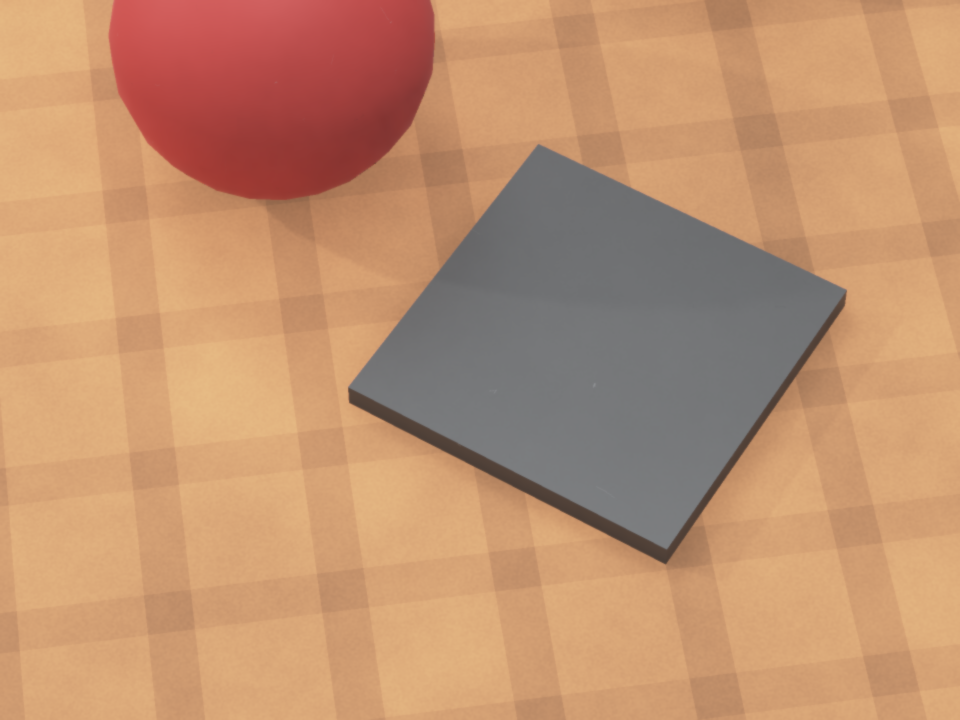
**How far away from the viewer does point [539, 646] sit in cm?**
Roughly 74.7 cm.

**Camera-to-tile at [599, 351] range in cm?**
Roughly 78.5 cm.

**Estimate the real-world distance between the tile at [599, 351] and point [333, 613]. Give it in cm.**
Roughly 8.8 cm.

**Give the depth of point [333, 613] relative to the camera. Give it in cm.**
Roughly 75.2 cm.

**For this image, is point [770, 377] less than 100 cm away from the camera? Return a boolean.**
True

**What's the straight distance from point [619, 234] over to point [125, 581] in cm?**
Roughly 14.2 cm.

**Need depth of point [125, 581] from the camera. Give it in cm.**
Roughly 75.7 cm.

